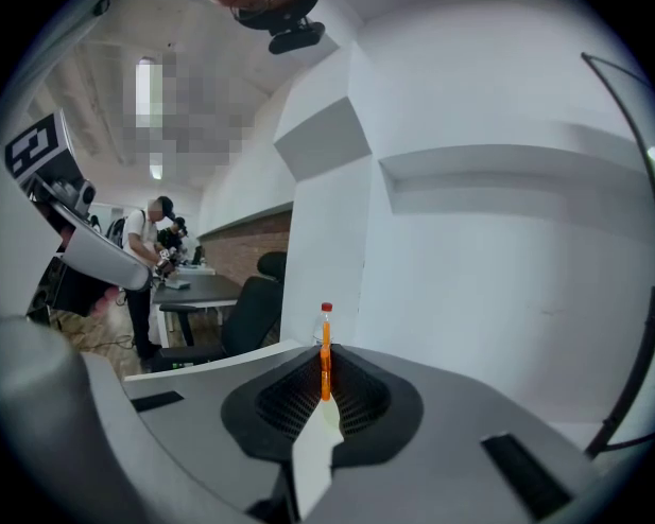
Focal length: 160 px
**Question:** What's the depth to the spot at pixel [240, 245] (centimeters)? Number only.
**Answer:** 155.9

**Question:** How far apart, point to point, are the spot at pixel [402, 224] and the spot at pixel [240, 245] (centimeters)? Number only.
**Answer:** 156.2

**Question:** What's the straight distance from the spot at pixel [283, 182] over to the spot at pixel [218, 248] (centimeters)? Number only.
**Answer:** 201.1

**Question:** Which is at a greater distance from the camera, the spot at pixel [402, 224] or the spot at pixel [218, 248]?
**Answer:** spot at pixel [218, 248]

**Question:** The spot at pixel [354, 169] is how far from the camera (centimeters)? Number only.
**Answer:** 48.3

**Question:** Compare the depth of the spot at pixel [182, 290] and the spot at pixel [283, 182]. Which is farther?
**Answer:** spot at pixel [182, 290]

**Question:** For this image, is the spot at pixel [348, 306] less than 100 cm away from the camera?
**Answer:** yes

